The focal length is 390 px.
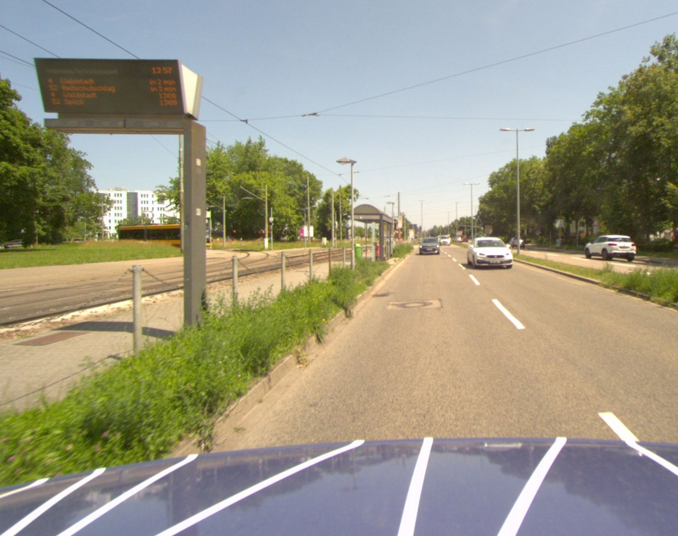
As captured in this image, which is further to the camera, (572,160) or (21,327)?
(572,160)

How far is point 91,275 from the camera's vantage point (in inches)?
688

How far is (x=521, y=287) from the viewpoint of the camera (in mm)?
11307

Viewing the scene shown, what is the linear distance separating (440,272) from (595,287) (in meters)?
7.54

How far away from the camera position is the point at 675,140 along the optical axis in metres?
23.3

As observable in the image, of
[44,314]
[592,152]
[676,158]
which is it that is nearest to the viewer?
[44,314]

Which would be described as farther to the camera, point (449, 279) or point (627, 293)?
point (449, 279)

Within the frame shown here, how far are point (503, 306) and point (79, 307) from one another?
31.4 feet

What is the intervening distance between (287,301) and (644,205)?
39.9 m

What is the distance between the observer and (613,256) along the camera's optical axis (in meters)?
20.5

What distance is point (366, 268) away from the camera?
15.9 meters

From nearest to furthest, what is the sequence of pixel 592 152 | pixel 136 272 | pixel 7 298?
1. pixel 7 298
2. pixel 136 272
3. pixel 592 152

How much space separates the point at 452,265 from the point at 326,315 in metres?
14.5

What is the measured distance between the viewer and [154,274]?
17.8 m

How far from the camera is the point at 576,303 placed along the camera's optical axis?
8170 mm

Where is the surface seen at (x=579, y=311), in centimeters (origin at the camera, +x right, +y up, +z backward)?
(504, -94, -734)

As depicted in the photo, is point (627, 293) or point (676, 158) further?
point (676, 158)

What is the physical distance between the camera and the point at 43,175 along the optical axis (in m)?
38.3

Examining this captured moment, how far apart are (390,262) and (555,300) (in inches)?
535

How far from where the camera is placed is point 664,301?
694cm

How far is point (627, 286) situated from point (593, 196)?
37732 millimetres

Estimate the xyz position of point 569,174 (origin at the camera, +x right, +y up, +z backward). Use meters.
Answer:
(31.33, 12.54, -46.80)

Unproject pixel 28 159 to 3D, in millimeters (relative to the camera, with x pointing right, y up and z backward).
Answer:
(-23922, 9000, -37979)
